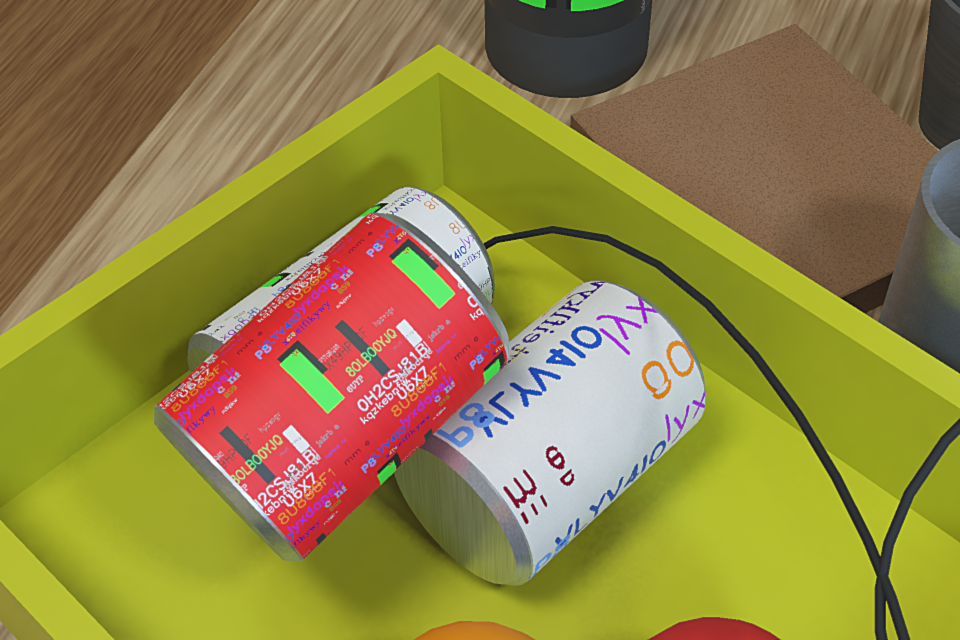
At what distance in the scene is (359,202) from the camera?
0.67 meters

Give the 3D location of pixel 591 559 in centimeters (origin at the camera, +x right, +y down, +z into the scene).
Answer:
(4.4, 9.5, 57.8)

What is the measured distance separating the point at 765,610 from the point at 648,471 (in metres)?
0.08

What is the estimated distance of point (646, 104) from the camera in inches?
28.26

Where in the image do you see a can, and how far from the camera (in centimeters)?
(336, 382), 48.0 centimeters

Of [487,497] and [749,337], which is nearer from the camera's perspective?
[487,497]

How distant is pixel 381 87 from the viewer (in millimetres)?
652

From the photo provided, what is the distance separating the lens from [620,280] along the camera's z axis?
648 millimetres

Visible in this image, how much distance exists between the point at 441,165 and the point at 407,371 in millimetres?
233

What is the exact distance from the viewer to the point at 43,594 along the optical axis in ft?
1.61

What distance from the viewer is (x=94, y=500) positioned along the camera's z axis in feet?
1.97

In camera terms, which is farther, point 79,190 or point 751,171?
point 79,190

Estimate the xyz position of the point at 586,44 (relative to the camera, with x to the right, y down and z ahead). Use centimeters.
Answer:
(5.4, -13.8, 73.0)

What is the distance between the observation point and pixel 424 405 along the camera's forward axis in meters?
0.50

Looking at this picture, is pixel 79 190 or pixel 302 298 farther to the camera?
pixel 79 190

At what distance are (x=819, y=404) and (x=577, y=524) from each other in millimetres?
122

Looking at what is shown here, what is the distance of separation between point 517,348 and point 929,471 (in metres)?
0.19

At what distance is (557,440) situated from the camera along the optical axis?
532mm
